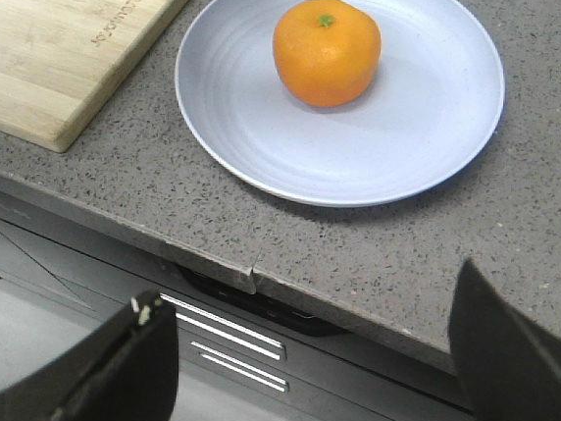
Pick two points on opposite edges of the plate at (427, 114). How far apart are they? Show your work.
Actual span ≈ 22.2 cm
Edges: (176, 85), (503, 85)
Span in the image = 503 − 176 = 327 px
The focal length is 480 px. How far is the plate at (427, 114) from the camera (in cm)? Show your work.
Depth = focal length × actual span ÷ span in the image = 480 × 22.2 ÷ 327 = 32.6 cm
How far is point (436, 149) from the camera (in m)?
0.328
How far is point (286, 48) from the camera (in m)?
0.315
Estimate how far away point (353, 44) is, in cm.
31.2
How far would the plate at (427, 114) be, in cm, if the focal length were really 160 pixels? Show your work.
Depth = focal length × actual span ÷ span in the image = 160 × 22.2 ÷ 327 = 10.9 cm
